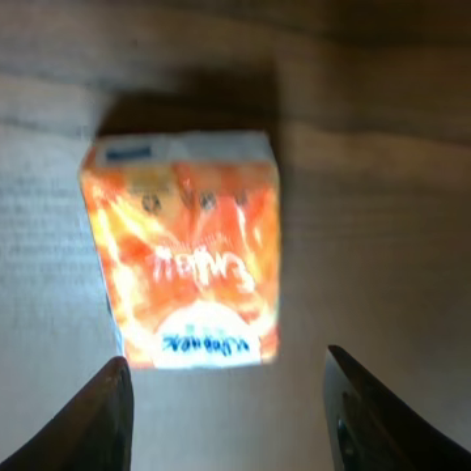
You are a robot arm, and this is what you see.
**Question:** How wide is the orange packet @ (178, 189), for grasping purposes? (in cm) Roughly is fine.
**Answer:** About 5 centimeters.

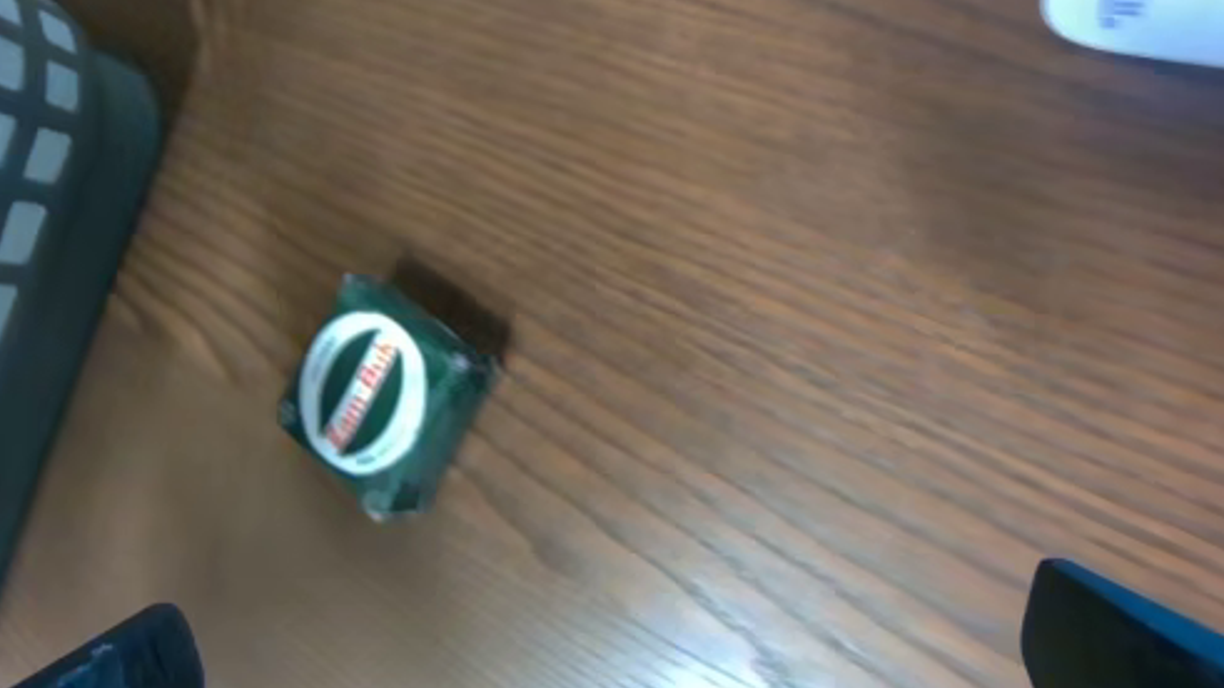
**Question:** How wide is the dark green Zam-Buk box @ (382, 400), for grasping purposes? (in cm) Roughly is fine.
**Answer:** About 6 centimeters.

